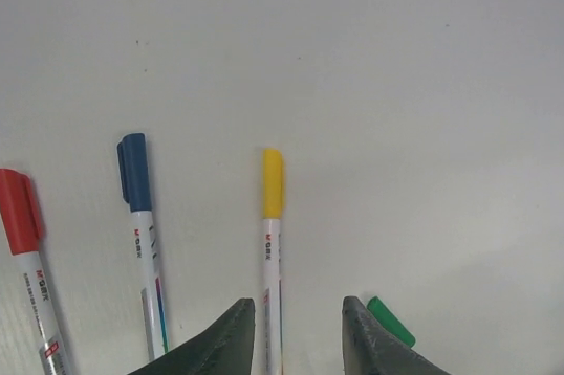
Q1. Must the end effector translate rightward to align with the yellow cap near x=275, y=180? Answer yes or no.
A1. No

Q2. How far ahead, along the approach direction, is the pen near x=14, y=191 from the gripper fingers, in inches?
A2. 2.5 inches in the pointing direction.

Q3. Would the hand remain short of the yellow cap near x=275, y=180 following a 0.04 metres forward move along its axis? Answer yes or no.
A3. Yes

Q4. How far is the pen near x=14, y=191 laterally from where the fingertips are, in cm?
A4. That's 13.7 centimetres left.

